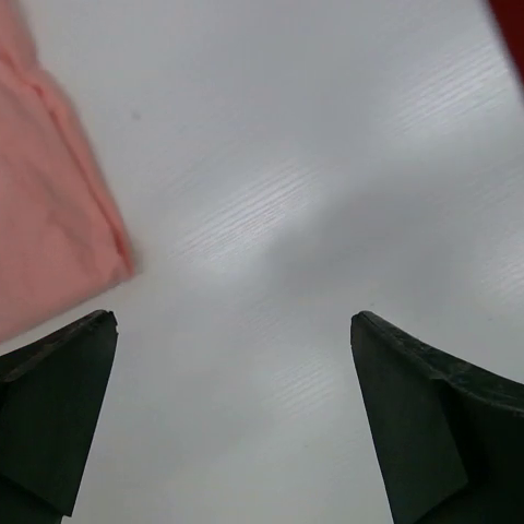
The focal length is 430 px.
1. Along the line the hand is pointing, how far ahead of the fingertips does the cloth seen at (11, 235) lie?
13.9cm
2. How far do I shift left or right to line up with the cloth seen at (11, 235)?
left: 17.2cm
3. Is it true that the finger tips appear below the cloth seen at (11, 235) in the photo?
yes
